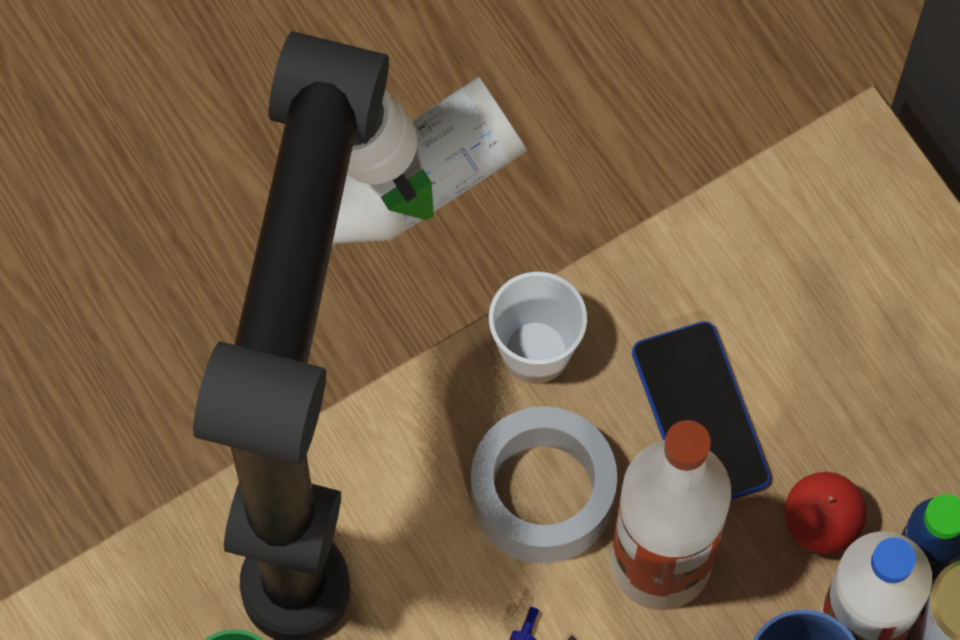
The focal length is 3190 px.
Question: What is the distance between the camera and the cup at pixel 537,325? (Unit: metres) Reply in plain English.
Answer: The cup at pixel 537,325 sits about 2.47 meters away.

Question: Which is farther from the spot the photo was taken from, the point at 865,594 or the point at 758,9? Reply in plain English.
Answer: The point at 758,9 is further away.

Question: Please tell me the depth of the phone at pixel 704,396 as seen from the camera. (Unit: metres) Reply in plain English.
Answer: I'd say 2.44 meters.

Question: Where along the depth axis is the bottle at pixel 936,531, counting from the camera? (Unit: metres) Reply in plain English.
Answer: Close to 2.30 meters.

Question: Is distance camera to the point at 647,513 smaller than 5 meters?
Answer: yep

Question: Estimate depth: the point at 709,420. (Unit: metres) Reply in plain English.
Answer: Depth: 2.44 meters.

